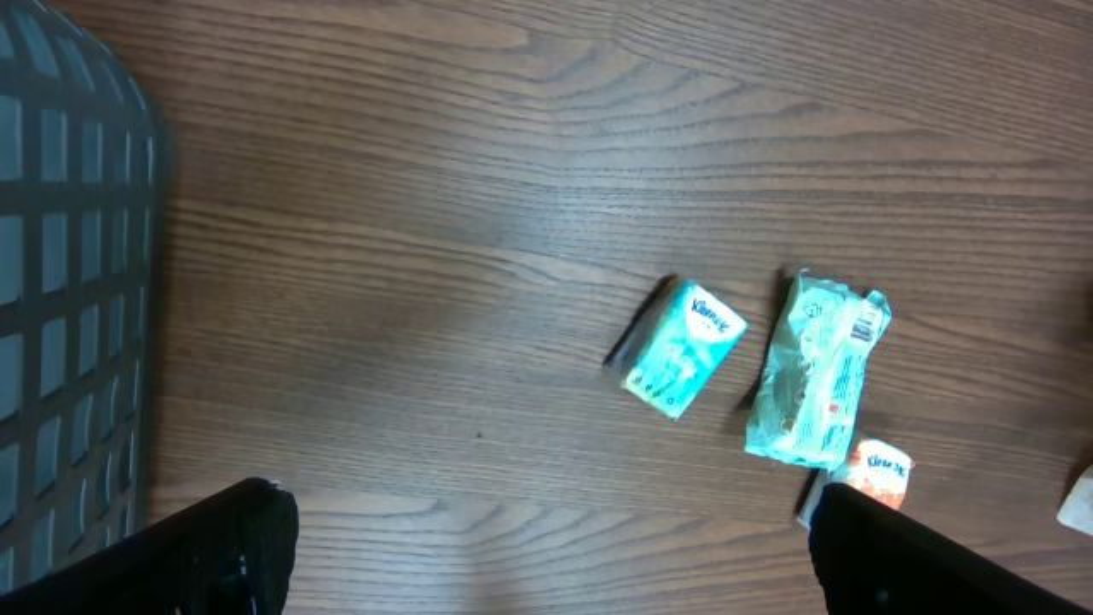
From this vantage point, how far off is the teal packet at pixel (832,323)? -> 343 mm.
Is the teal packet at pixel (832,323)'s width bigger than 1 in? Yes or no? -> Yes.
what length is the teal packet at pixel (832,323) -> 115 mm.
